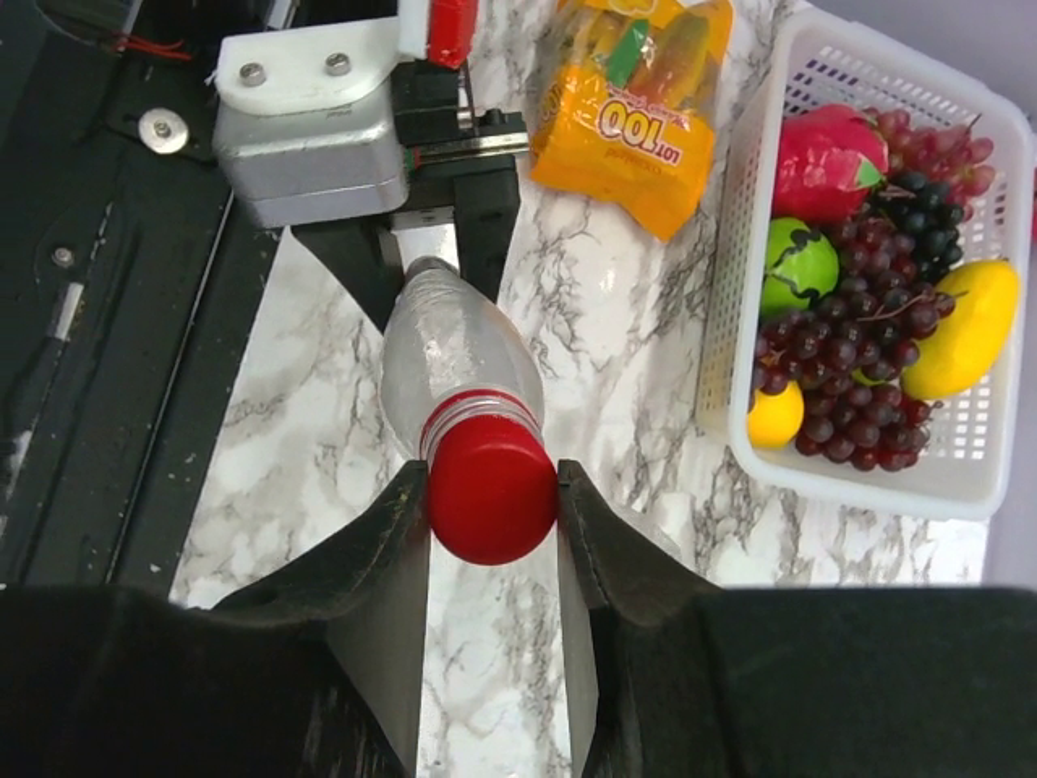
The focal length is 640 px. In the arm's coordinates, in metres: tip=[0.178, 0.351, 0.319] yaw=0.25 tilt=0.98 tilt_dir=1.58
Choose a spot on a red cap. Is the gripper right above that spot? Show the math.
Red cap: at (495, 478)
Going straight down, the gripper lands at: (496, 476)
Error right in the image ≈ -0.003 m
Error up in the image ≈ 0.001 m
Image right, in the arm's axes = (cos(yaw), sin(yaw)) = (cos(0.25), sin(0.25)) = (0.969, 0.247)
Image up, in the arm's axes = (-sin(yaw), cos(yaw)) = (-0.247, 0.969)
Move = error right · image right + error up · image up = -0.003 · (0.969, 0.247) + 0.001 · (-0.247, 0.969) = (-0.003, 0.000) m
Goal = tip + move = (0.178, 0.351) + (-0.003, 0.000) = (0.175, 0.351) m
Distance to move = √((-0.003)² + 0.000²) = 0.003 m
Lined up (within 0.02 m)? 0.003 < 0.02, so yes
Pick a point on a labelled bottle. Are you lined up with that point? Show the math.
Labelled bottle: at (459, 389)
Going straight down, the gripper lands at: (496, 476)
Error right in the image ≈ -0.003 m
Error up in the image ≈ 0.022 m
Image right, in the arm's axes = (cos(yaw), sin(yaw)) = (cos(0.25), sin(0.25)) = (0.969, 0.247)
Image up, in the arm's axes = (-sin(yaw), cos(yaw)) = (-0.247, 0.969)
Move = error right · image right + error up · image up = -0.003 · (0.969, 0.247) + 0.022 · (-0.247, 0.969) = (-0.008, 0.021) m
Goal = tip + move = (0.178, 0.351) + (-0.008, 0.021) = (0.170, 0.372) m
Distance to move = √((-0.008)² + 0.021²) = 0.022 m
Lined up (within 0.02 m)? 0.022 ≥ 0.02, so no
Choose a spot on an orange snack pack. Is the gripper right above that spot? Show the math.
Orange snack pack: at (624, 136)
Going straight down, the gripper lands at: (496, 476)
Error right in the image ≈ 0.168 m
Error up in the image ≈ 0.218 m
Image right, in the arm's axes = (cos(yaw), sin(yaw)) = (cos(0.25), sin(0.25)) = (0.969, 0.247)
Image up, in the arm's axes = (-sin(yaw), cos(yaw)) = (-0.247, 0.969)
Move = error right · image right + error up · image up = 0.168 · (0.969, 0.247) + 0.218 · (-0.247, 0.969) = (0.109, 0.253) m
Goal = tip + move = (0.178, 0.351) + (0.109, 0.253) = (0.287, 0.604) m
Distance to move = √(0.109² + 0.253²) = 0.275 m
Lined up (within 0.02 m)? 0.275 ≥ 0.02, so no
